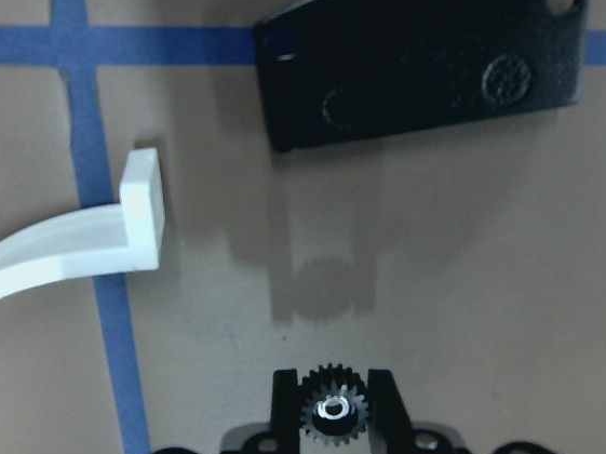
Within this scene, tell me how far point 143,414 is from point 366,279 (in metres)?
0.10

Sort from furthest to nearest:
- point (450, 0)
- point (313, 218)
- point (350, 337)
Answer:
point (350, 337), point (313, 218), point (450, 0)

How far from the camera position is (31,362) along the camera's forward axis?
0.17 m

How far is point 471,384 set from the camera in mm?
201

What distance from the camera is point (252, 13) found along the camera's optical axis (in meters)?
0.13

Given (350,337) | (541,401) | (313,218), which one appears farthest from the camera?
(541,401)

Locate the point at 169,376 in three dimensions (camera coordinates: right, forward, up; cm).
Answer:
(-4.8, 18.0, -5.4)

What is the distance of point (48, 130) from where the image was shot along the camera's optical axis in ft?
0.45

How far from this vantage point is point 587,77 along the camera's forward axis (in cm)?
15.3

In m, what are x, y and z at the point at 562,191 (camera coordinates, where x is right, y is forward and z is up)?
(0.087, 0.169, 0.012)

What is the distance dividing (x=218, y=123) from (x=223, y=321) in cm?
6.9

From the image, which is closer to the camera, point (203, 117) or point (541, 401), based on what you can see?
point (203, 117)

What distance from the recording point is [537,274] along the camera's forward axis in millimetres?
182

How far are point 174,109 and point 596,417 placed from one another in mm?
216

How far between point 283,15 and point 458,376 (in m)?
0.15

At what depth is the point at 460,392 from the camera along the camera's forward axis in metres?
0.20

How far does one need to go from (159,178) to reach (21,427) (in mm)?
113

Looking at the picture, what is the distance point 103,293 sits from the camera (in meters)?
0.16

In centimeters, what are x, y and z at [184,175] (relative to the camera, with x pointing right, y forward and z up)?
(-3.5, 14.9, 1.5)

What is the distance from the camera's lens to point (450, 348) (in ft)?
0.63

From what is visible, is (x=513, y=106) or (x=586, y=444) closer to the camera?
(x=513, y=106)

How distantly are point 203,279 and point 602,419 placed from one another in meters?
0.18
